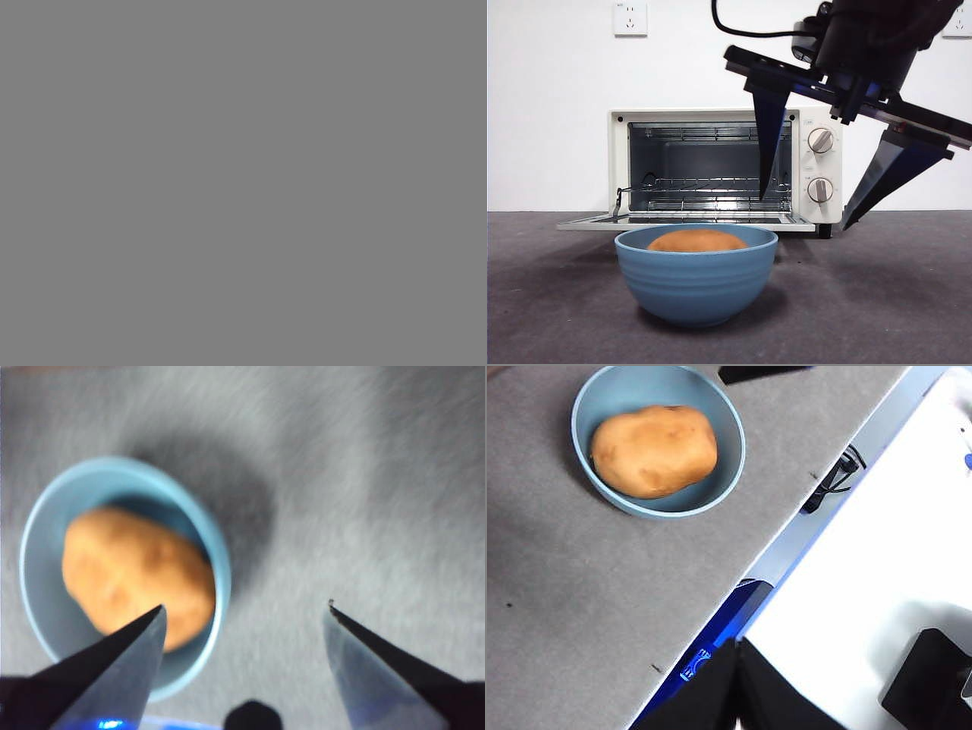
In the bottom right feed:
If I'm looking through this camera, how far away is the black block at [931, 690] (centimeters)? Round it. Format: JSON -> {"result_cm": 39}
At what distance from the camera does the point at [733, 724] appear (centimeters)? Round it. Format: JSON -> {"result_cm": 11}
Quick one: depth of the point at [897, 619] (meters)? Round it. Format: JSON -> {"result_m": 0.41}
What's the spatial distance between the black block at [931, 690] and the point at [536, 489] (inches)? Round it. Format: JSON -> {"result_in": 14}
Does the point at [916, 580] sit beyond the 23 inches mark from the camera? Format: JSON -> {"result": false}
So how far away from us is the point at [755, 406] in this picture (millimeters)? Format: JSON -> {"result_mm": 423}
